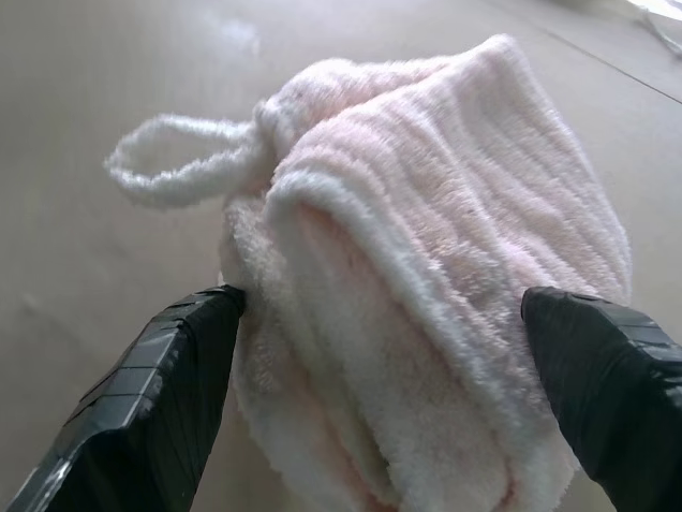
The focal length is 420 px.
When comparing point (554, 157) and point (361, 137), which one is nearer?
point (361, 137)

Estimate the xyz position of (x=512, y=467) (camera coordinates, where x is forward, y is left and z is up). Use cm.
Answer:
(8.4, -3.4, -4.2)

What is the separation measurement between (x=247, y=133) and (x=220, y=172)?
0.01 meters

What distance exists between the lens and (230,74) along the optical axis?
0.551 ft

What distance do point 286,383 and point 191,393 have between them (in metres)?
0.02

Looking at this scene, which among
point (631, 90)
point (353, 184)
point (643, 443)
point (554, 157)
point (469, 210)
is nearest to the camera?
point (643, 443)

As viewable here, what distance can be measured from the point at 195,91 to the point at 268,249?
3.89 inches

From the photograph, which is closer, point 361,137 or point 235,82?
point 361,137

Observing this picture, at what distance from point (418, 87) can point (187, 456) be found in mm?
111

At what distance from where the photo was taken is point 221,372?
0.08 meters

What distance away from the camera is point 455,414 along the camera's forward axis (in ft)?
0.28

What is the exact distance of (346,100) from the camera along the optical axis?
11.5 cm

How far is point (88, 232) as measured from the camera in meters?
0.12

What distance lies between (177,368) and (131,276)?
0.06 m

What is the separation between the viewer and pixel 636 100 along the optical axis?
0.840 ft

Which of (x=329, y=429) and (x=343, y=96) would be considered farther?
(x=343, y=96)

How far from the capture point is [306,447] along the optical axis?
0.286 ft

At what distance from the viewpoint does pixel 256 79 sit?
0.17m

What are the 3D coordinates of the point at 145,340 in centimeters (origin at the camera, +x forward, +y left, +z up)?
(6.9, 3.2, -1.4)

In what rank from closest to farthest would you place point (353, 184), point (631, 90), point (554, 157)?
point (353, 184)
point (554, 157)
point (631, 90)

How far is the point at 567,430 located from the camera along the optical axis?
7.7cm

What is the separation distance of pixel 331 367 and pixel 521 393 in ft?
0.13

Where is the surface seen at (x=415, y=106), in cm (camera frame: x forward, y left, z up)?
(11.6, -2.1, 4.1)
